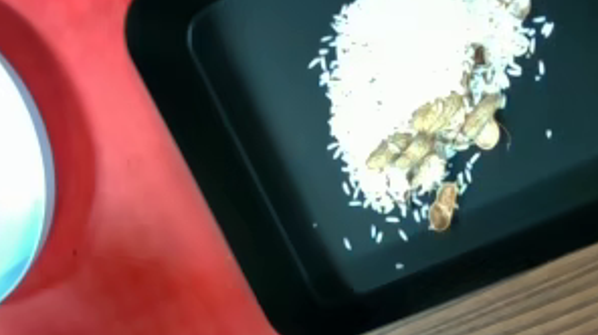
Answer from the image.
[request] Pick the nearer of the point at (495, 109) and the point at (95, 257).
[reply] The point at (495, 109).
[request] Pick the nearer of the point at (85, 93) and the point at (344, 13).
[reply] The point at (344, 13).
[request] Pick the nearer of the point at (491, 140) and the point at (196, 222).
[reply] The point at (491, 140).
